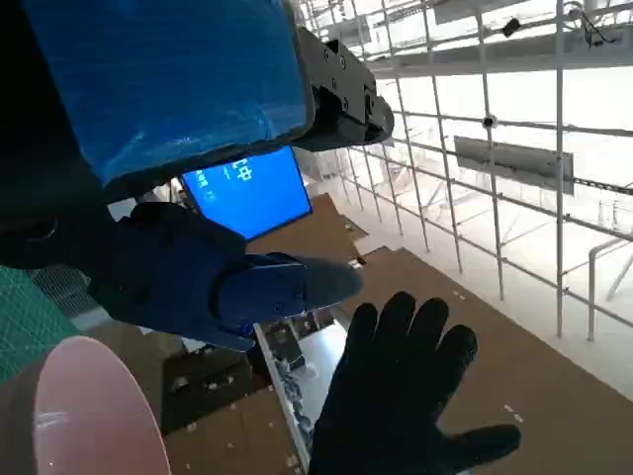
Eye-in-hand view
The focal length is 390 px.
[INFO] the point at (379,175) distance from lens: 18.1 ft
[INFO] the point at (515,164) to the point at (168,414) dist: 11.3 ft
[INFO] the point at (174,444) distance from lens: 7.7 ft
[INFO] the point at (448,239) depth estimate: 14.1 ft
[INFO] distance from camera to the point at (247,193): 3.9 ft
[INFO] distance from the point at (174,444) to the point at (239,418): 1.3 ft
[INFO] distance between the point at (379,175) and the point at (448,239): 5.3 ft
